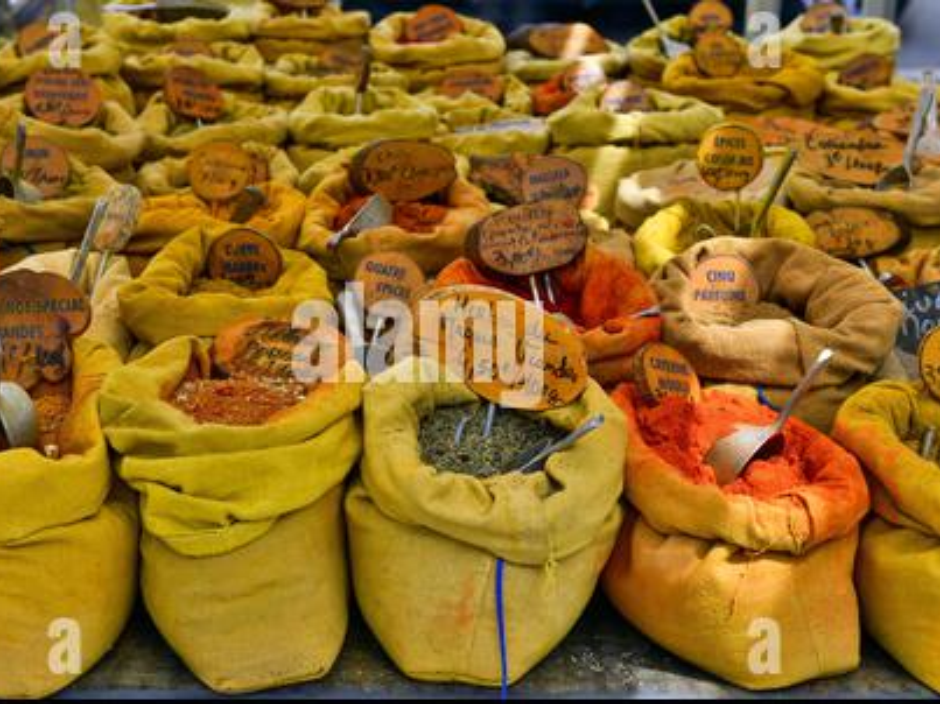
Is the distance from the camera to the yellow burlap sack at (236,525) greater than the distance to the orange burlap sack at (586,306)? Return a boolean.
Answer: False
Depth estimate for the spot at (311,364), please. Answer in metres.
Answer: 1.801 m.
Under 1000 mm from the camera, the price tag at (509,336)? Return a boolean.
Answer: False
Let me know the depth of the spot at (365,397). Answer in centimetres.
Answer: 174.1 cm.
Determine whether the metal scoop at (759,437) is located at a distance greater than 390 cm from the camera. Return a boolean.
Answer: False
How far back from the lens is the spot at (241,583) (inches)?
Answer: 65.8 in.
